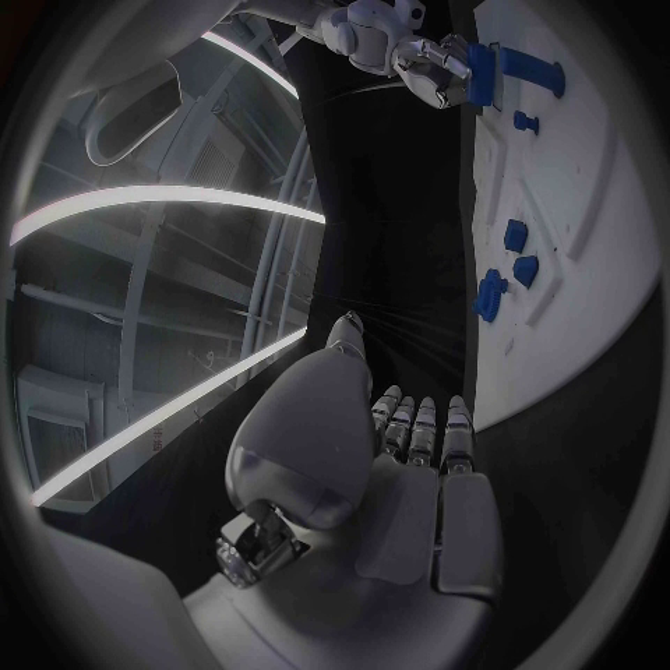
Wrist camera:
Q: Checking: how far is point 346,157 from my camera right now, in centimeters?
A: Point 346,157 sits about 114.1 centimeters away.
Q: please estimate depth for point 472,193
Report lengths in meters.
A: Roughly 0.317 meters from the viewpoint.
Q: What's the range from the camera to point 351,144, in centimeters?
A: Roughly 104.7 centimeters.
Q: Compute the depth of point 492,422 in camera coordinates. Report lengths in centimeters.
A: It's 14.6 centimeters away.
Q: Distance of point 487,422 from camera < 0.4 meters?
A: yes
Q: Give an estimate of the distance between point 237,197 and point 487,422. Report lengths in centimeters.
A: It's about 178.9 centimeters.
